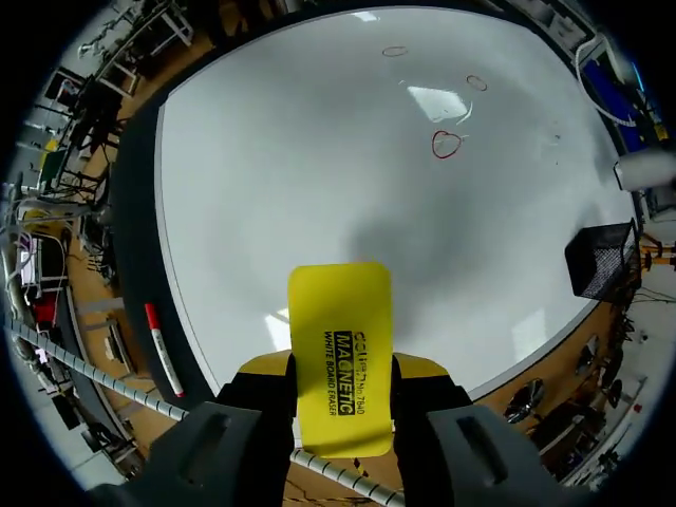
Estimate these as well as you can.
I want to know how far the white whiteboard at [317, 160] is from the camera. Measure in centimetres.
19.7
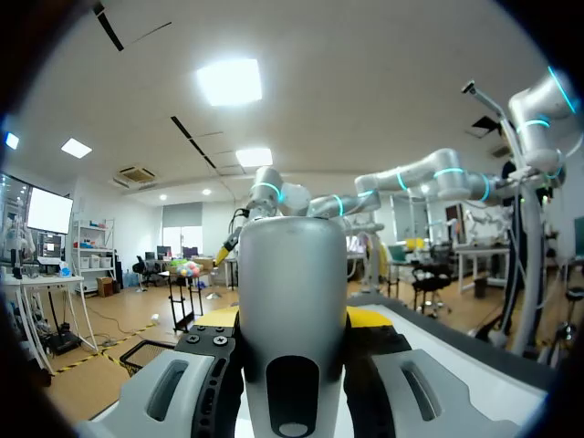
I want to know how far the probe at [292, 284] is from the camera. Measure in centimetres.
7.2
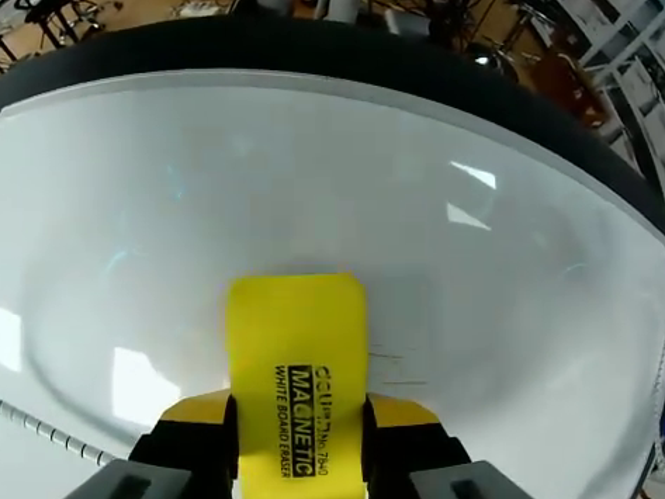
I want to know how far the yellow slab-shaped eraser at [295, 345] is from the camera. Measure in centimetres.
9.3
